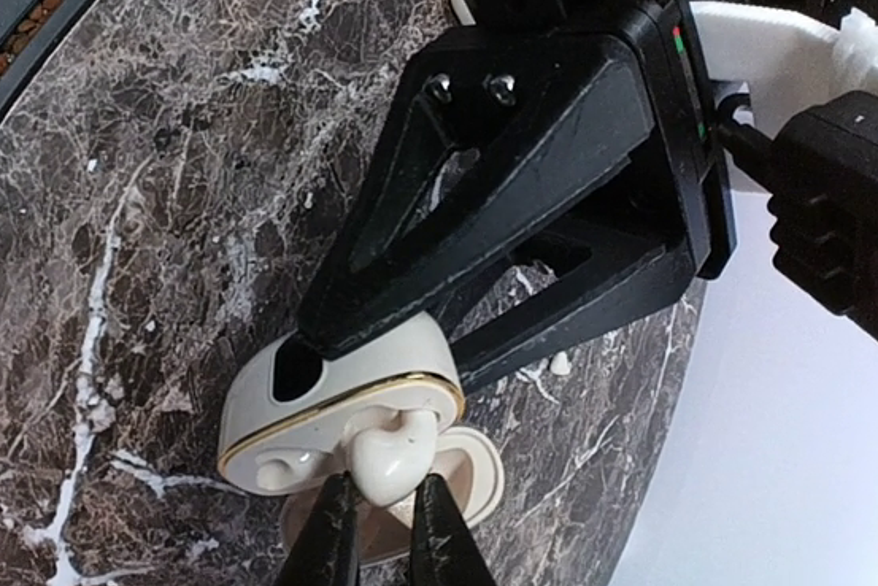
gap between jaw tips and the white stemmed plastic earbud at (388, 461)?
around 0.5 inches
